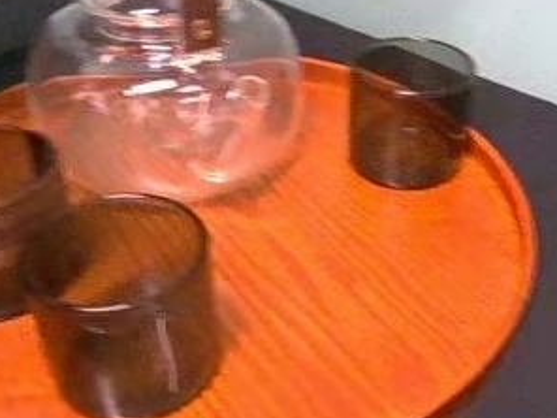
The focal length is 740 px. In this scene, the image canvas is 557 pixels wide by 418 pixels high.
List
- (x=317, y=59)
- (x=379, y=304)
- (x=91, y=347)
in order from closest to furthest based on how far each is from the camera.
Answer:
(x=91, y=347) < (x=379, y=304) < (x=317, y=59)

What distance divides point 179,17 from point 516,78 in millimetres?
270

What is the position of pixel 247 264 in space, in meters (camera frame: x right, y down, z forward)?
(-0.014, 0.026, 0.350)

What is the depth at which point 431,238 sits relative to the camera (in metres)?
0.361

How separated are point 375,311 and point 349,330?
0.053 feet

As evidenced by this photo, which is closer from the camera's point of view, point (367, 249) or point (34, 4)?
point (367, 249)

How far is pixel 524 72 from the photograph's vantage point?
499 mm

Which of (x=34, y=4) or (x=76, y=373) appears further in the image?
(x=34, y=4)

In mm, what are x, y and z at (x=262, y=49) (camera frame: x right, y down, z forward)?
(-7, -80, 378)

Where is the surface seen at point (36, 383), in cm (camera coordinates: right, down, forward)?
(-9.3, 6.8, 29.5)

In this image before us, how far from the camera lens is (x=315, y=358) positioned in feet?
0.983

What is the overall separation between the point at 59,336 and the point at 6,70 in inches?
13.09

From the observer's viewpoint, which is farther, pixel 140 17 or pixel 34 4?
pixel 34 4

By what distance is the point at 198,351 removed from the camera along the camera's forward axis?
27.4 centimetres

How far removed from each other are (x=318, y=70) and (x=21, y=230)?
0.251 m

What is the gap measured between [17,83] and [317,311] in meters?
0.300

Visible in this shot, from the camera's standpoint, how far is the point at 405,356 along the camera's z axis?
0.298 metres

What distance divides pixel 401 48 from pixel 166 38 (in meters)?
0.131

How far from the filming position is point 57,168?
1.036 ft

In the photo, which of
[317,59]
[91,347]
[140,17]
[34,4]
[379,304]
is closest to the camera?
[91,347]

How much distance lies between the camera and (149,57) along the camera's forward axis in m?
0.353

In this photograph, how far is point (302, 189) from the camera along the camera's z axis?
0.399 m

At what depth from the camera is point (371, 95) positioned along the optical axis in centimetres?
37.7
